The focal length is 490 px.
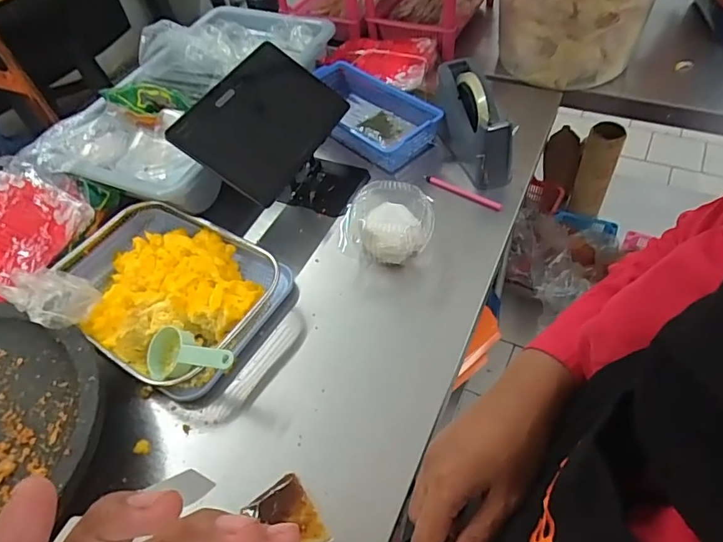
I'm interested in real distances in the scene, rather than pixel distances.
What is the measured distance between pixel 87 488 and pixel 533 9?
3.093 feet

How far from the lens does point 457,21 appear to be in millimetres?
940

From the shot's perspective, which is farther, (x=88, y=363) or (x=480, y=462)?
(x=88, y=363)

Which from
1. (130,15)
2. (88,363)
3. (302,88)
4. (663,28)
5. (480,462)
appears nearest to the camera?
(480,462)

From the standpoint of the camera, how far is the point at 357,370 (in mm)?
601

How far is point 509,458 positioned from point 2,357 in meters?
0.573

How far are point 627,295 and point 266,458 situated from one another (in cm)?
40.5

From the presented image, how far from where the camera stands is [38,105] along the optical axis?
1.563m

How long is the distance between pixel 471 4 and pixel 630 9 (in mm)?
335

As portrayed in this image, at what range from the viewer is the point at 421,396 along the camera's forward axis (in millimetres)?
583

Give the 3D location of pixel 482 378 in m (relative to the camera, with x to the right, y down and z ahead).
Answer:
(0.338, 0.302, 1.363)

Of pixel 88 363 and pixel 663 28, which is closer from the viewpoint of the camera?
pixel 88 363

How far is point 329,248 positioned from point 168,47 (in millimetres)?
431

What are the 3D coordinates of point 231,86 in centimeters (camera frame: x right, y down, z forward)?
(-18.7, -26.5, 72.2)

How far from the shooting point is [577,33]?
2.591 feet

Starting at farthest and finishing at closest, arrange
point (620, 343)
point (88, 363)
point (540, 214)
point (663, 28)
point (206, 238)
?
point (540, 214), point (663, 28), point (206, 238), point (88, 363), point (620, 343)

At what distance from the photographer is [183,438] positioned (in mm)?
554

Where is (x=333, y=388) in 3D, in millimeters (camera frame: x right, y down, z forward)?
(-33, 139, 580)

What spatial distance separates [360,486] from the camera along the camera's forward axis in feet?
1.675

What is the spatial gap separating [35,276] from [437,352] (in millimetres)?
502

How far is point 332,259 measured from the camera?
700 millimetres

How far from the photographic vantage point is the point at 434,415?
0.566 meters

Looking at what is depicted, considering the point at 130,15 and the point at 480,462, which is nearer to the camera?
the point at 480,462
